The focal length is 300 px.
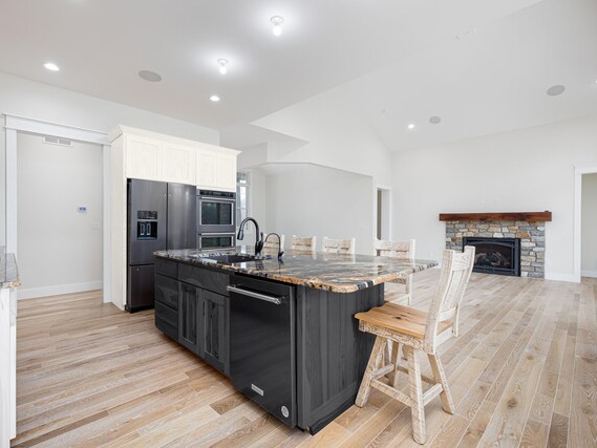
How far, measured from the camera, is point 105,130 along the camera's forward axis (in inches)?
155

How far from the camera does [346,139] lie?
684 cm

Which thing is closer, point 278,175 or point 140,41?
point 140,41

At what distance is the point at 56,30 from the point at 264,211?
7.30 metres

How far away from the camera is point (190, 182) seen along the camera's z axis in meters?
4.22

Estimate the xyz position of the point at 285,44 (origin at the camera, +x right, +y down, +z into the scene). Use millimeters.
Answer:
(-123, -1664, 2779)

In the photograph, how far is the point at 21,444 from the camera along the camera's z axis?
1.48 meters

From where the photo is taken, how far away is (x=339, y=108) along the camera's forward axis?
6535 millimetres

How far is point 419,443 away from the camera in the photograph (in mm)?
1608

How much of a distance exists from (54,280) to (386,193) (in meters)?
7.63

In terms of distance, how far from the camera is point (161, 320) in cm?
283

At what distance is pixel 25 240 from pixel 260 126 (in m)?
3.97

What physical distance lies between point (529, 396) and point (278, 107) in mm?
3990

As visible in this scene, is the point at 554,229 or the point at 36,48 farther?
the point at 554,229

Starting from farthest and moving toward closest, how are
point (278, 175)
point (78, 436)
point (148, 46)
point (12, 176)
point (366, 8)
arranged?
point (278, 175), point (12, 176), point (148, 46), point (366, 8), point (78, 436)

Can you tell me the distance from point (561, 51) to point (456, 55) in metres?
1.48

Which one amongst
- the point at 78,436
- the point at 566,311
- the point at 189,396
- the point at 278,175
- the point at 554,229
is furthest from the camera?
the point at 278,175

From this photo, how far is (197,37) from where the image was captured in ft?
8.69

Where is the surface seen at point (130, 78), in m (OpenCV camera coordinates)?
(-1.93, -1.67, 3.34)

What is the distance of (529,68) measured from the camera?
531cm

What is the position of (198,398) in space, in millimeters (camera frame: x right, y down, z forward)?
(-662, 1150, 1950)

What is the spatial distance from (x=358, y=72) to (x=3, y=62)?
376 centimetres

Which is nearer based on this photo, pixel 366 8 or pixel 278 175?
pixel 366 8
